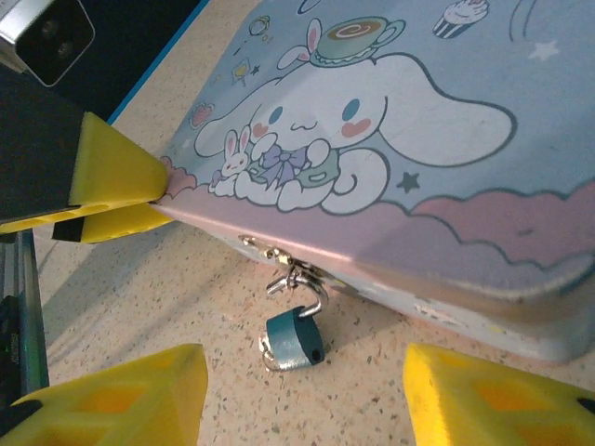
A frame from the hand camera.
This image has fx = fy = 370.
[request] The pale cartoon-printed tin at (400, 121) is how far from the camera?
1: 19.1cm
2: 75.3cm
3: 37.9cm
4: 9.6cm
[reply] 4
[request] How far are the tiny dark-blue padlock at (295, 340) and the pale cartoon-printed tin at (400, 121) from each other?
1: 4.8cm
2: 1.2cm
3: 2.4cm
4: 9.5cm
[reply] 4
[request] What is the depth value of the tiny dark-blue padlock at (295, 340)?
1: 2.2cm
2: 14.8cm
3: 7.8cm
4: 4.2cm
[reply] 2
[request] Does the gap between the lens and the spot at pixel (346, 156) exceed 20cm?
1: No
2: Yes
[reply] 1
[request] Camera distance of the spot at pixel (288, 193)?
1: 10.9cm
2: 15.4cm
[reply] 1
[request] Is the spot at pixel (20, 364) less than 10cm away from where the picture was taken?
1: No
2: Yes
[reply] 1
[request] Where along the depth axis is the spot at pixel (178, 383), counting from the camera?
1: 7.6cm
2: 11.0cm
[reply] 1
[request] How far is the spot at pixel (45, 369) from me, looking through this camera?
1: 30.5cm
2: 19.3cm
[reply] 1
